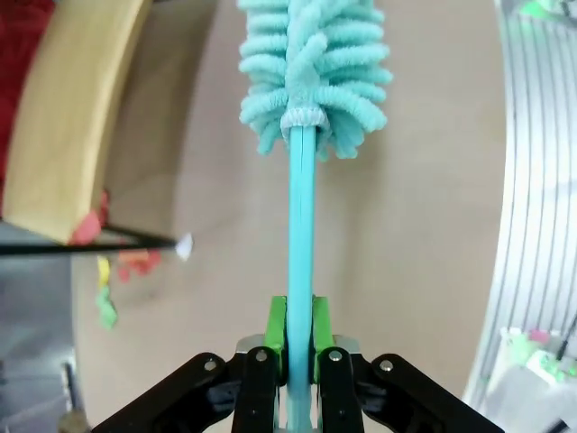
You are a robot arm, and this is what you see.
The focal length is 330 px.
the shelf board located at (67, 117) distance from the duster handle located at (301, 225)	12.1 inches
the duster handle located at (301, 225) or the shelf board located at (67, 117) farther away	the shelf board
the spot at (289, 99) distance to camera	4.4 inches
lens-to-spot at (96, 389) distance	17.8 inches
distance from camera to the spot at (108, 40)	10.5 inches
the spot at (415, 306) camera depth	13.7 inches
